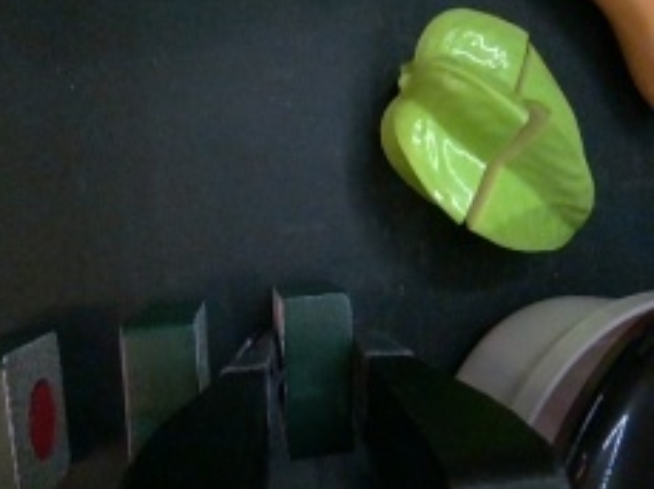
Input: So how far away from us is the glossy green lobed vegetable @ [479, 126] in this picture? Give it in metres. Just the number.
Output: 0.135
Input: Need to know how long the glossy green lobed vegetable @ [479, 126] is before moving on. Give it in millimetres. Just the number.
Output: 68
